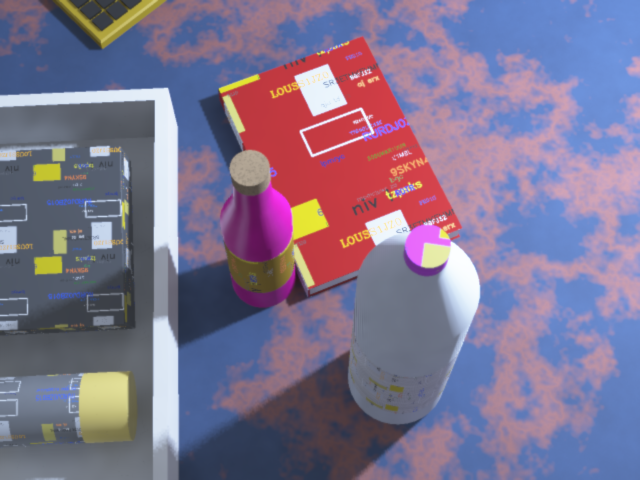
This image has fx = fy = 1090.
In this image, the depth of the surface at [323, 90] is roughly 108.5 cm.
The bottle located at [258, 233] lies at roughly 87.6 cm from the camera.
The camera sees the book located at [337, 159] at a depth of 105.5 cm.
